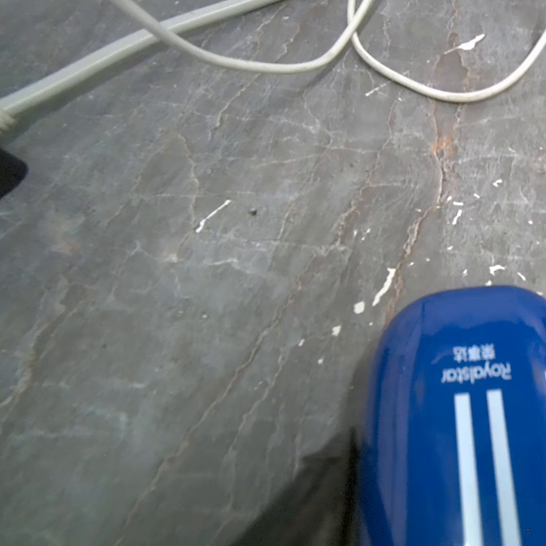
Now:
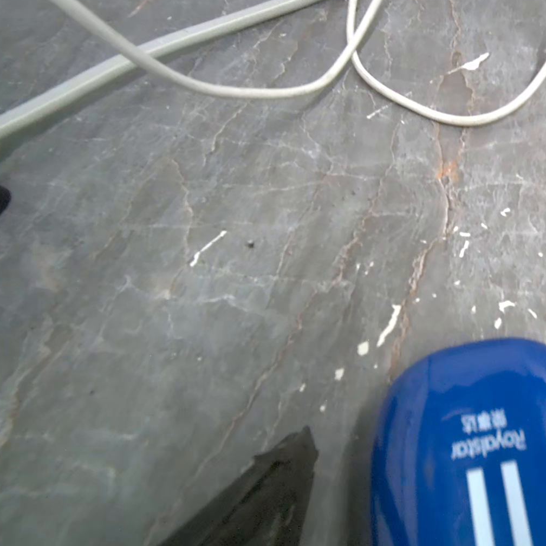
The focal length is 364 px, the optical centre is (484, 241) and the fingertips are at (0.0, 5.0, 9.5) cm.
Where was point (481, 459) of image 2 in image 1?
[468, 385]
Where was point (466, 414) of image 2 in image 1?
[458, 345]
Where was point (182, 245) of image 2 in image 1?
[188, 212]
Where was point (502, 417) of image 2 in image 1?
[491, 351]
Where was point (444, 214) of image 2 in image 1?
[438, 185]
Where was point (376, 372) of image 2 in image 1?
[371, 329]
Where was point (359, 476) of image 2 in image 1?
[355, 419]
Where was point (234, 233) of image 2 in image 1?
[237, 202]
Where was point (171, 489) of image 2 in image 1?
[178, 432]
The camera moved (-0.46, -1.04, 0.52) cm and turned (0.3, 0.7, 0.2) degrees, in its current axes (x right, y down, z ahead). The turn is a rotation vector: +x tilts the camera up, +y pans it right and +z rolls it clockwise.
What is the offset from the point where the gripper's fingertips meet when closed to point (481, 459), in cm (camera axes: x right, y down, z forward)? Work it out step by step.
Match in image 1: (468, 385)
Lens distortion: small
Corrected for the turn = (468, 385) rotated by (-0.3, -0.7, -0.2) degrees = (464, 387)
Parallax in y = 387 - 459 = -72 px
Pixels from centre = 387 - 241 = 146 px
Depth = (focal length * move down - pixels from centre * move ahead) / parallax = (364 * (-1.04) - 146 * 0.52) / (-72) = (-378.56 - 75.92) / (-72) = -454.48 / (-72) = 6.3 cm
Right of the camera ≈ -0.1 cm
Down from the camera ≈ 3.5 cm
Offset = (right, down, depth) - fingertips = (-0.1, 3.5, 6.3) - (0.0, 5.0, 9.5) = (-0.1, -1.5, -3.2) cm
Is that point where the fingertips would close? no
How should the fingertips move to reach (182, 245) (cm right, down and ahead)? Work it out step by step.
Match in image 1: (188, 212)
Lens distortion: small
Corrected for the turn = (188, 212) rotated by (-0.3, -0.7, -0.2) degrees = (181, 215)
Parallax in y = 215 - 245 = -30 px
Pixels from centre = 215 - 241 = -26 px
Depth = (focal length * move down - pixels from centre * move ahead) / parallax = (364 * (-1.04) - (-26) * 0.52) / (-30) = (-378.56 - (-13.52)) / (-30) = -365.04 / (-30) = 12.2 cm
Right of the camera = (x - centre x) * depth / focal length = (182 - 484) * 12.2 / 364 = -10.1 cm
Down from the camera = (y - centre y) * depth / focal length = (245 - 241) * 12.2 / 364 = 0.1 cm
Offset = (right, down, depth) - fingertips = (-10.1, 0.1, 12.2) - (0.0, 5.0, 9.5) = (-10.1, -4.9, 2.7) cm
Is that point where the fingertips would close? no
